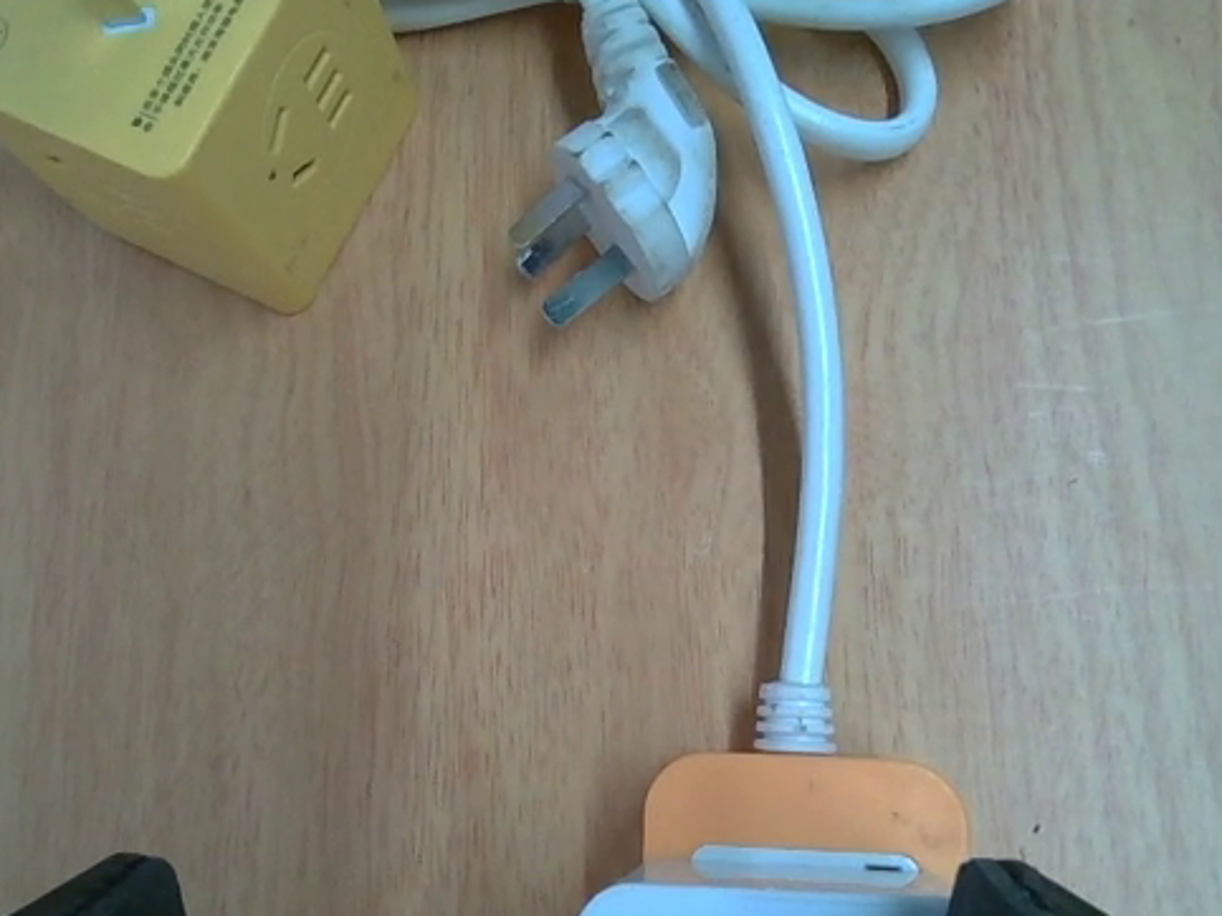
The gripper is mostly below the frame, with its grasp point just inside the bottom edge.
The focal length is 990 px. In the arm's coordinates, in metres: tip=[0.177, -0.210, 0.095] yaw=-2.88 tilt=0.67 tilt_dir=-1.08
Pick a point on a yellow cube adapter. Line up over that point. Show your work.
Yellow cube adapter: pixel (213, 107)
Going straight down, the gripper lands at: (579, 899)
Gap right in the image ≈ -0.064 m
Gap up in the image ≈ 0.119 m
Image right, in the arm's axes = (cos(yaw), sin(yaw)) = (cos(-2.88), sin(-2.88)) = (-0.966, -0.259)
Image up, in the arm's axes = (-sin(yaw), cos(yaw)) = (0.259, -0.966)
Move = gap right * image right + gap up * image up = -0.064 * (-0.966, -0.259) + 0.119 * (0.259, -0.966) = (0.093, -0.098) m
Goal = tip + move = (0.177, -0.210) + (0.093, -0.098) = (0.270, -0.308) m
Length of the move = sqrt(0.093^2 + (-0.098)^2) = 0.135 m
Lined up before the move (within 0.02 m)? 0.135 >= 0.02, so no
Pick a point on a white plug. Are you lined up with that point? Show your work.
White plug: pixel (633, 170)
Going straight down, the gripper lands at: (579, 899)
Gap right in the image ≈ 0.001 m
Gap up in the image ≈ 0.117 m
Image right, in the arm's axes = (cos(yaw), sin(yaw)) = (cos(-2.88), sin(-2.88)) = (-0.966, -0.259)
Image up, in the arm's axes = (-sin(yaw), cos(yaw)) = (0.259, -0.966)
Move = gap right * image right + gap up * image up = 0.001 * (-0.966, -0.259) + 0.117 * (0.259, -0.966) = (0.029, -0.113) m
Goal = tip + move = (0.177, -0.210) + (0.029, -0.113) = (0.206, -0.323) m
Length of the move = sqrt(0.029^2 + (-0.113)^2) = 0.117 m
Lined up (within 0.02 m)? 0.117 >= 0.02, so no
